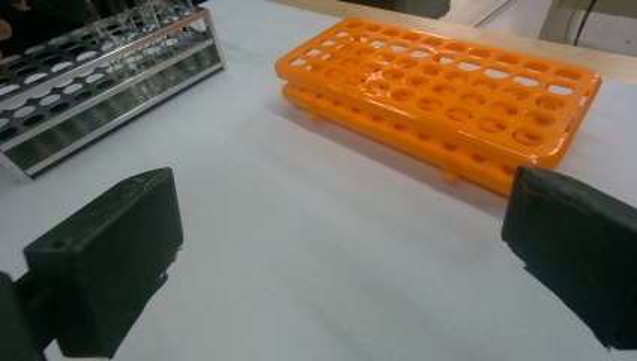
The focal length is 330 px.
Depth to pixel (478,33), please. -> 0.451 meters
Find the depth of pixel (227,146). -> 0.309 meters
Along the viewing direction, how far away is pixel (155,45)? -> 0.346 meters
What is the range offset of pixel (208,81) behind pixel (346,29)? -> 0.054 meters
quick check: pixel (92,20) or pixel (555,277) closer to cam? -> pixel (555,277)
